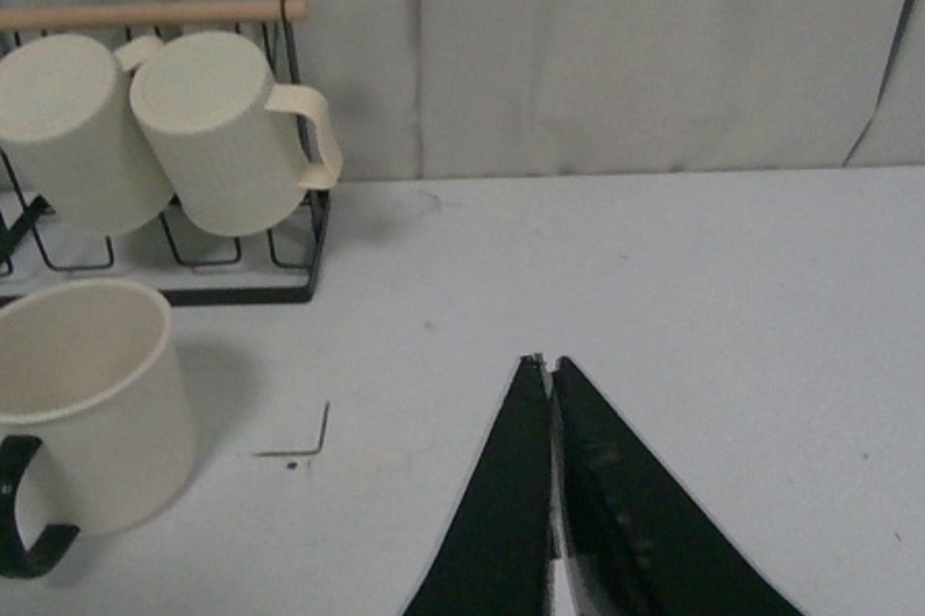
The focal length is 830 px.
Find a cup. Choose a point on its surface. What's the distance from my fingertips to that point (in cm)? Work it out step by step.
Where the fingertips would meet: at (509, 372), depth: about 10.0 cm
Cup: at (69, 379), depth: about 41.3 cm
Ahead = object depth - fingertip depth = 41.3 - 10.0 = 31.3 cm
Right of the fingertips: about -19.7 cm
Down from the fingertips: about 7.4 cm
Total distance = sqrt(ahead^2 + right^2 + down^2) = sqrt(31.3^2 + (-19.7)^2 + 7.4^2) = 37.7 cm
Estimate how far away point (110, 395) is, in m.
0.335
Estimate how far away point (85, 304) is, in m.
0.400
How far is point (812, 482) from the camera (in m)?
0.402
